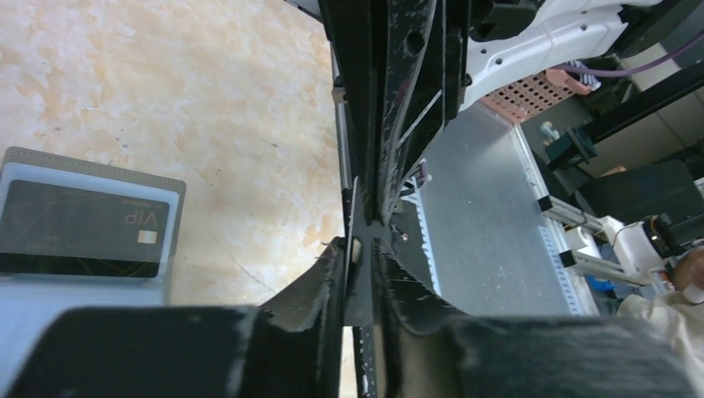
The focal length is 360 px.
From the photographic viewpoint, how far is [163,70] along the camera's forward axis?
0.345 metres

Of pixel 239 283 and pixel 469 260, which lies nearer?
pixel 239 283

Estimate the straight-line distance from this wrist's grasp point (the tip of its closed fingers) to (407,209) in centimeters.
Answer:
32.9

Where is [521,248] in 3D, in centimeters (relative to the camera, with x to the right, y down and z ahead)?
(28.6, 8.6, 62.2)

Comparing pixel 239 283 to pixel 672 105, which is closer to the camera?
pixel 239 283

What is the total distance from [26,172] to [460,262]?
449 millimetres

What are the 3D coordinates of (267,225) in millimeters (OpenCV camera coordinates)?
(-85, 25, 336)

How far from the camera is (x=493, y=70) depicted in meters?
0.371

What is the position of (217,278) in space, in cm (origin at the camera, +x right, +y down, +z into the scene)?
(-11.2, 6.3, 28.4)

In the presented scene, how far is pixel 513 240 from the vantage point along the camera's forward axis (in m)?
0.615

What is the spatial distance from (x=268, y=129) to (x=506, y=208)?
467mm

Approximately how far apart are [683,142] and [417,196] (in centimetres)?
411.7

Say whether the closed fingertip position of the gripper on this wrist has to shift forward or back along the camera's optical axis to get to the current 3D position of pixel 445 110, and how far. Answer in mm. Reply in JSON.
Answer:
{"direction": "forward", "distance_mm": 52}

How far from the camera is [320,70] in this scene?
1.673 ft

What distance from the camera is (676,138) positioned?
10.928ft

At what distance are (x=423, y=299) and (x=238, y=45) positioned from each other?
17.10 inches

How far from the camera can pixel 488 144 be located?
750mm

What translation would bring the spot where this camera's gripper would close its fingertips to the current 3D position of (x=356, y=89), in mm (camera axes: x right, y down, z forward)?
(-1, -68, 12)

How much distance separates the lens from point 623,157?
11.796ft

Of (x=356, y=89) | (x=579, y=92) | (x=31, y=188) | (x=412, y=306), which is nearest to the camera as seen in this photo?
(x=412, y=306)

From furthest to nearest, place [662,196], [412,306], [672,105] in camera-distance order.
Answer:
[672,105] > [662,196] > [412,306]

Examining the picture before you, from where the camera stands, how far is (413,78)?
0.154 meters

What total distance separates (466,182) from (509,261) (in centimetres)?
14.7

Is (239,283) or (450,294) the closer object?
(239,283)

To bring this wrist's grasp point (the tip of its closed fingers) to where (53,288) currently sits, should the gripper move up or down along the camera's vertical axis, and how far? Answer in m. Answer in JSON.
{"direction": "down", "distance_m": 0.034}

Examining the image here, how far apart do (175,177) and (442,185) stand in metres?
0.383

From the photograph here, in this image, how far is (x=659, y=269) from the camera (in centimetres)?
80.1
